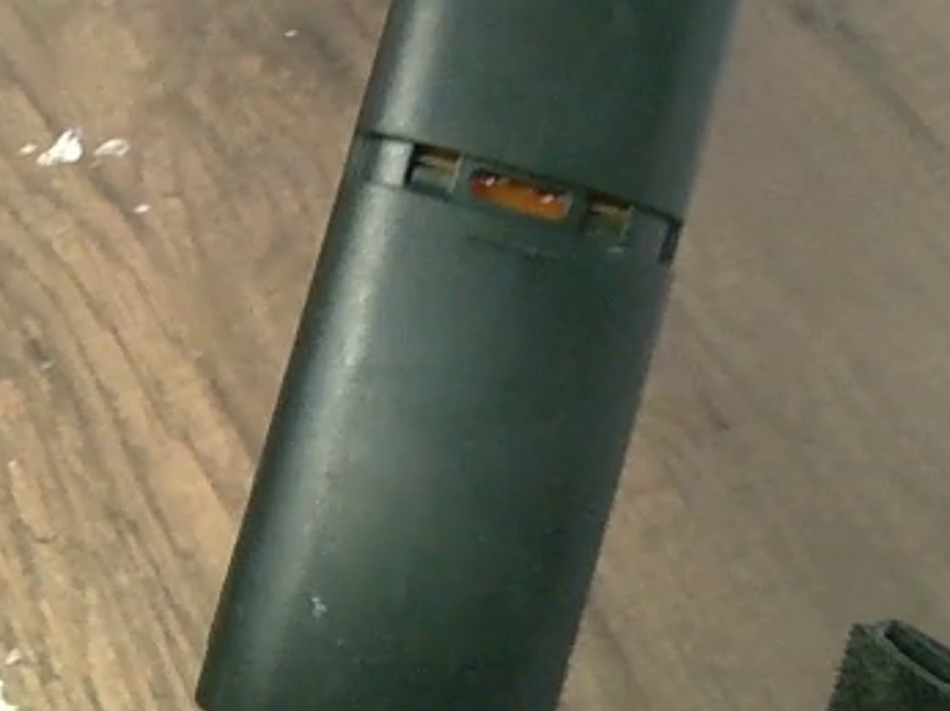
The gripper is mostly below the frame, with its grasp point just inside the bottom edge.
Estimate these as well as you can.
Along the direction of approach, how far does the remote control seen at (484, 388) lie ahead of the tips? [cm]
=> approximately 3.0 cm
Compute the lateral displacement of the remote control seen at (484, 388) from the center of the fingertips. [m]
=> right: 0.012 m
